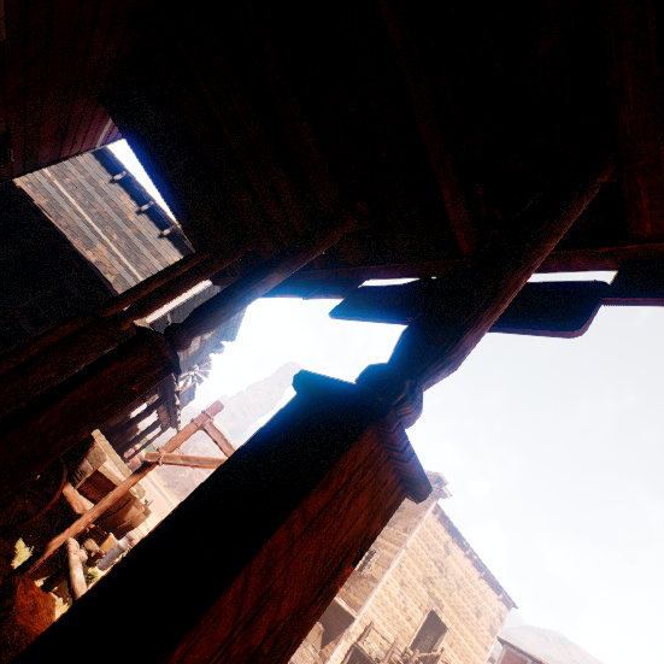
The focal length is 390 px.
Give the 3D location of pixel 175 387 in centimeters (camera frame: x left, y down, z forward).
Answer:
(462, 161, 1140)

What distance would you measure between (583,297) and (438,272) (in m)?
1.23

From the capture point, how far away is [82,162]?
43.4 feet

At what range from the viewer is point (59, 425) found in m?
2.21

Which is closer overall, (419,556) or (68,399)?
(68,399)

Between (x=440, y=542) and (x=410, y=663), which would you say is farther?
(x=440, y=542)

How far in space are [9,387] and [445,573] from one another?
953 inches

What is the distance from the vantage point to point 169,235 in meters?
13.4

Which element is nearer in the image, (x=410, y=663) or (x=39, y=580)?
(x=39, y=580)

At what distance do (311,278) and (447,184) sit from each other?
87.5 inches

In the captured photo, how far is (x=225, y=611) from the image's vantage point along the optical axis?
0.71m

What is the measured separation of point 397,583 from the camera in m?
20.6

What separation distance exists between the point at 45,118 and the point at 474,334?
6.80 metres

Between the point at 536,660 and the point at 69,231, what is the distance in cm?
2219

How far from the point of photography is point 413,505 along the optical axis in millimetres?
23497

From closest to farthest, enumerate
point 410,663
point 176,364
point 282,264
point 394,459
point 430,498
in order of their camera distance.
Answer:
point 394,459 → point 176,364 → point 282,264 → point 410,663 → point 430,498

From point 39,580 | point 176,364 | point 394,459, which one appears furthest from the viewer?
point 39,580

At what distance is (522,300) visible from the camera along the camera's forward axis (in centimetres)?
237

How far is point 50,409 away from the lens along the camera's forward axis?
2173 mm

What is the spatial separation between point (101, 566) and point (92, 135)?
881cm

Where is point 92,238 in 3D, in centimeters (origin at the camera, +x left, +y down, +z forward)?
(786, -310, 1246)

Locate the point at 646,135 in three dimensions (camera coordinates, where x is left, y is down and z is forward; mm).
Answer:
(-1528, -957, 1849)

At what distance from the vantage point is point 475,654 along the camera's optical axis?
858 inches
